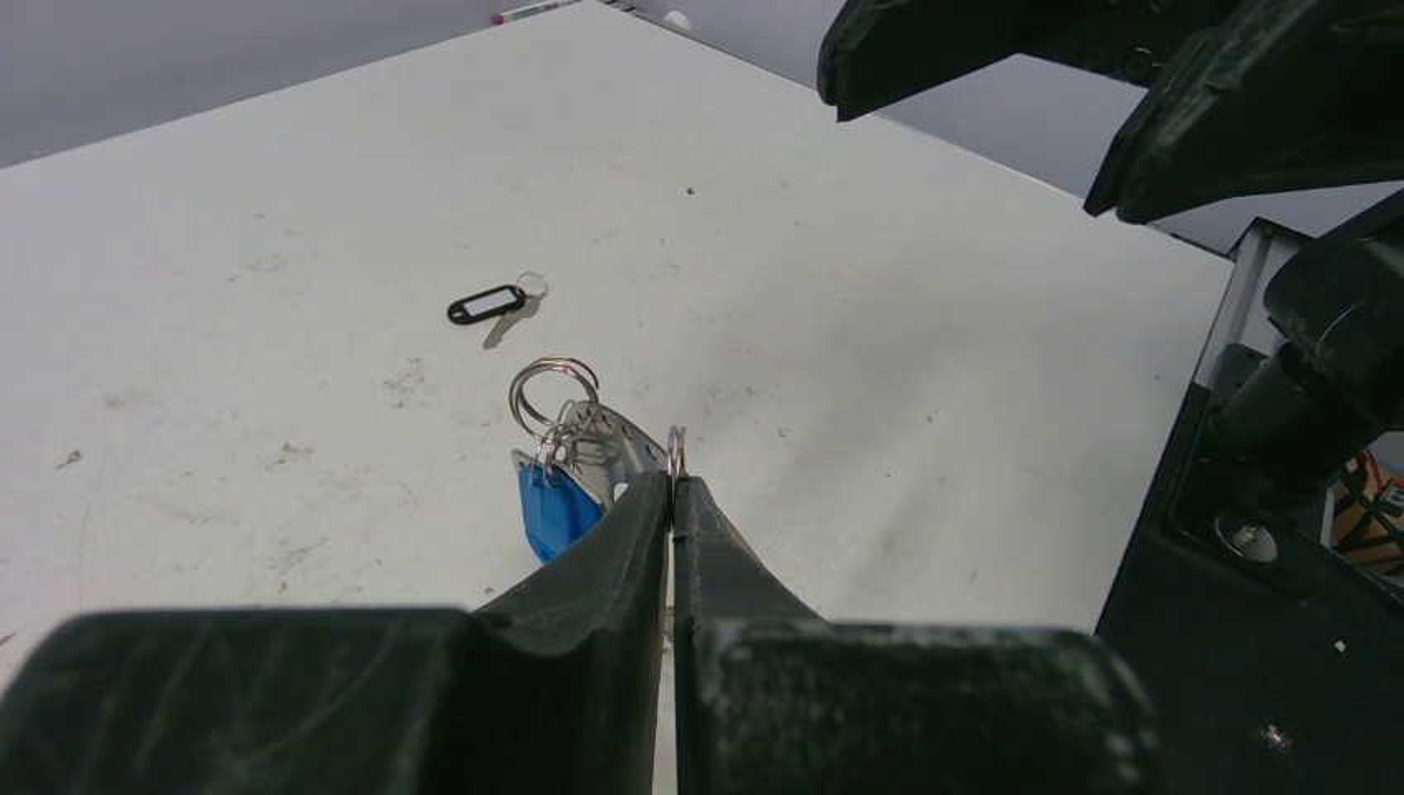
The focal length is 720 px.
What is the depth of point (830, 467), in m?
0.379
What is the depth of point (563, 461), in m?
0.194
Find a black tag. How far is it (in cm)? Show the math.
Pixel: (494, 302)
Opposite edges: (449, 317), (523, 293)
Size in the image = √((523 - 449)² + (317 - 293)²) = 78 px
Actual size ≈ 4.7 cm
Depth = focal length × actual size / size in the image = 720 × 4.7 / 78 = 43.4 cm
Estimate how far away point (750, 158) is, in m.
0.599
